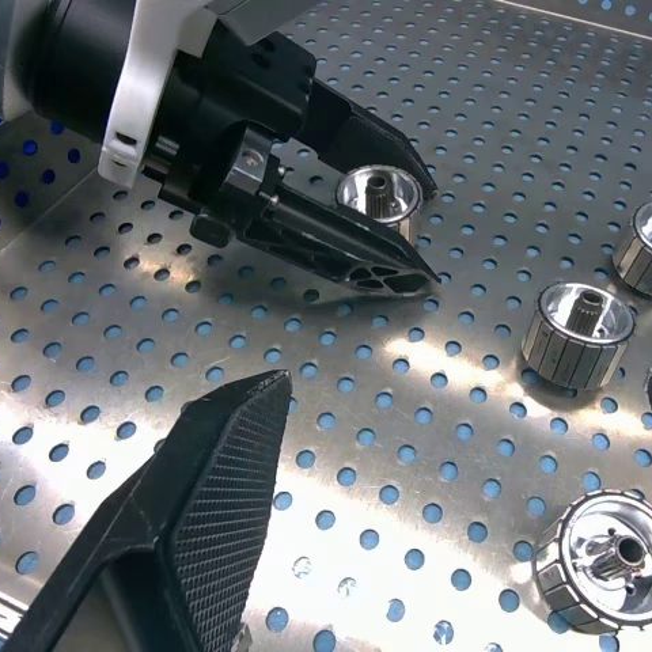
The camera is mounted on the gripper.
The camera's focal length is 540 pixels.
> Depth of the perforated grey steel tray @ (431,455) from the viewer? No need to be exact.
Approx. 19 cm
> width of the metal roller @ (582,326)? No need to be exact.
Approx. 3 cm
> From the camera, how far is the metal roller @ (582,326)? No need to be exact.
Approx. 20 cm
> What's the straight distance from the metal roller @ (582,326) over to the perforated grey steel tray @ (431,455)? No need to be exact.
Approx. 7 cm
